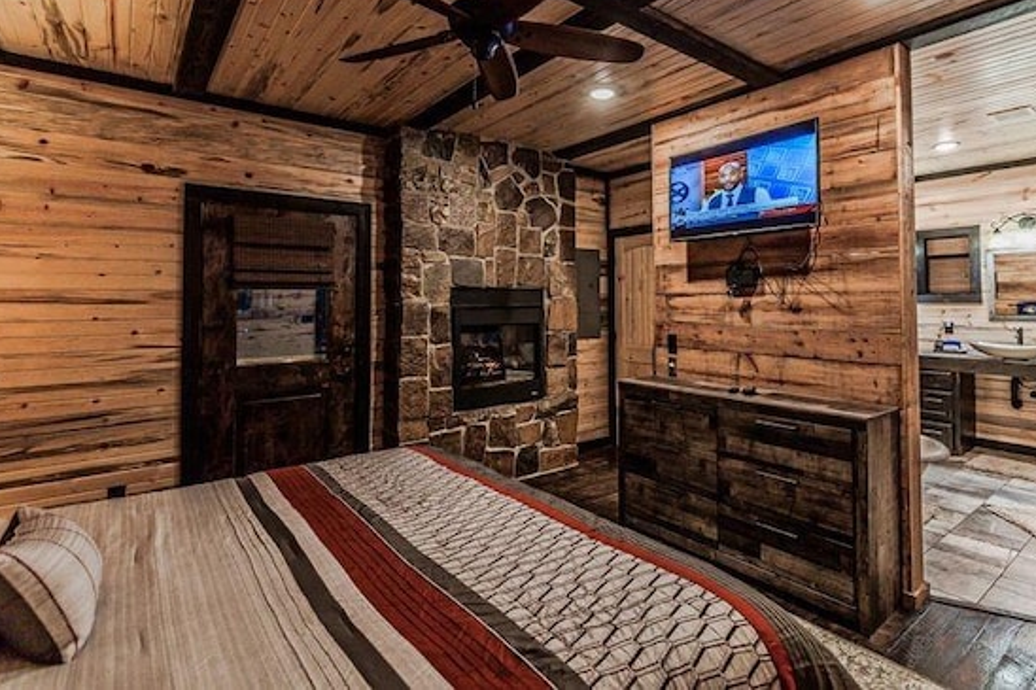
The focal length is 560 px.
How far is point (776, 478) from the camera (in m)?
2.805
